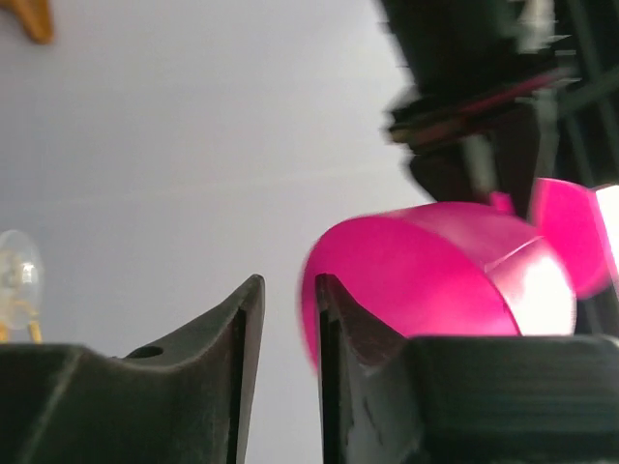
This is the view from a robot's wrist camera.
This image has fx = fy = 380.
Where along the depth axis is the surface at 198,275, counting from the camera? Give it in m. Maybe 0.618 m.
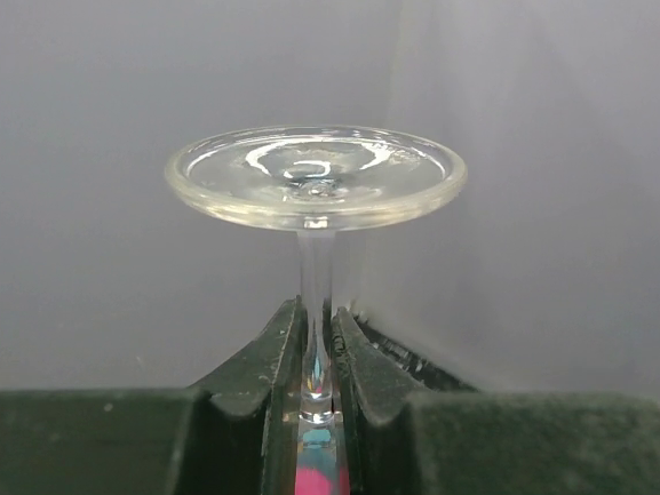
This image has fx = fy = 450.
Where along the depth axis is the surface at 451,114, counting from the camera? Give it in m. Maybe 0.835 m.
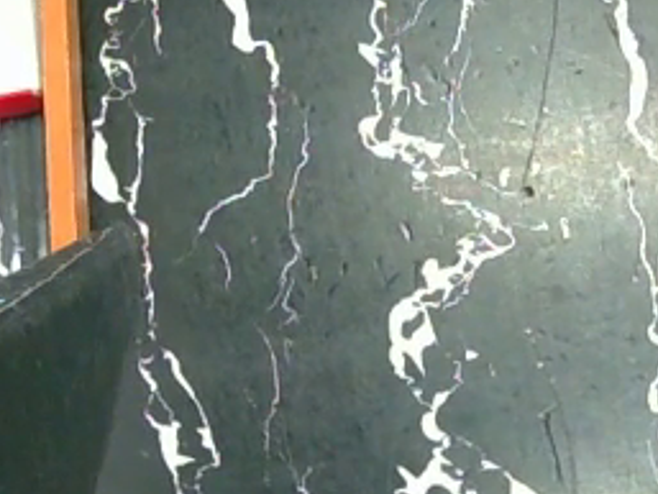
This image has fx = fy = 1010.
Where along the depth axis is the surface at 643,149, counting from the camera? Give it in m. Maybe 0.359 m.
